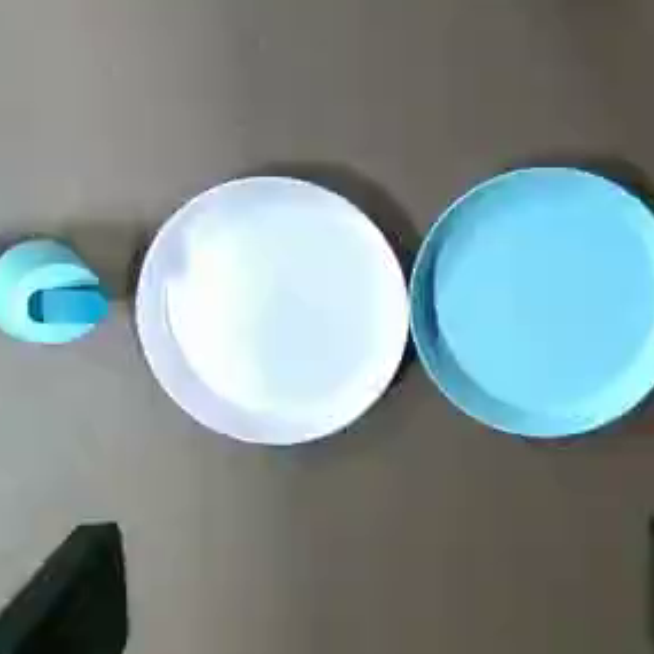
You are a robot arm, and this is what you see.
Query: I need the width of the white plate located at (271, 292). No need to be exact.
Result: ~18 centimeters
